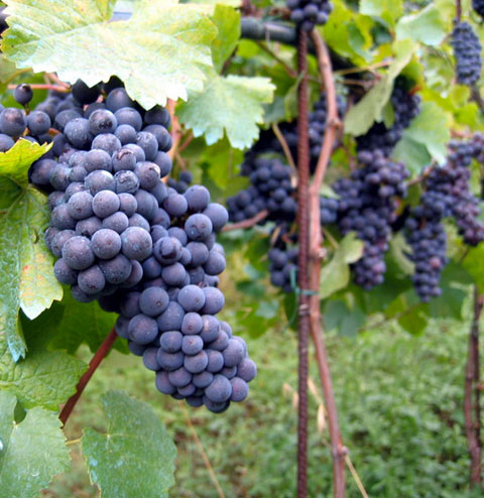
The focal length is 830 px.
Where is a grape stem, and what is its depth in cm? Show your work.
Pixel: (88, 375)
Opposite edges: (61, 420), (114, 330)
Apparent size = sqrt((114 - 61)^2 + (420 - 330)^2) = 104 px
Physical size ≈ 6.4 cm
Distance = focal length * physical size / apparent size = 830 * 6.4 / 104 = 51.1 cm
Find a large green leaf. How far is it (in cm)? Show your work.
Pixel: (228, 109)
Opposite edges: (182, 122), (272, 94)
Apparent size = sqrt((272 - 182)^2 + (122 - 94)^2) = 94 px
Physical size ≈ 6.8 cm
Distance = focal length * physical size / apparent size = 830 * 6.8 / 94 = 60.0 cm
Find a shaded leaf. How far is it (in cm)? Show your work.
Pixel: (225, 34)
Opposite edges: (219, 72), (228, 6)
Apparent size = sqrt((228 - 219)^2 + (72 - 6)^2) = 67 px
Physical size ≈ 4.9 cm
Distance = focal length * physical size / apparent size = 830 * 4.9 / 67 = 60.7 cm
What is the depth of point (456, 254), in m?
0.86
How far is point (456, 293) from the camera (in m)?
0.85
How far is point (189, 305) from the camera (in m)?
0.45
